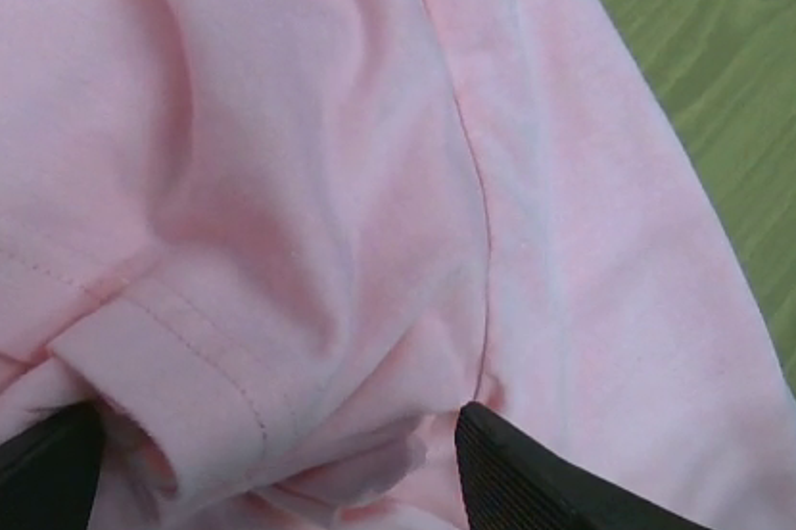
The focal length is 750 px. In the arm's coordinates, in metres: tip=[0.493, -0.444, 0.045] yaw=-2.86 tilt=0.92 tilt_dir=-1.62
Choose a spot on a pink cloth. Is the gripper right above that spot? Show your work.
Pink cloth: pixel (280, 154)
Spot straight below the gripper: (272, 416)
Offset right in the picture ≈ -0.001 m
Offset up in the picture ≈ 0.049 m
Picture right, in the arm's axes = (cos(yaw), sin(yaw)) = (cos(-2.86), sin(-2.86)) = (-0.961, -0.278)
Picture up, in the arm's axes = (-sin(yaw), cos(yaw)) = (0.278, -0.961)
Move = offset right * picture right + offset up * picture up = -0.001 * (-0.961, -0.278) + 0.049 * (0.278, -0.961) = (0.015, -0.047) m
Goal = tip + move = (0.493, -0.444) + (0.015, -0.047) = (0.508, -0.491) m
Distance to move = sqrt(0.015^2 + (-0.047)^2) = 0.049 m
Lined up (within 0.02 m)? 0.049 >= 0.02, so no
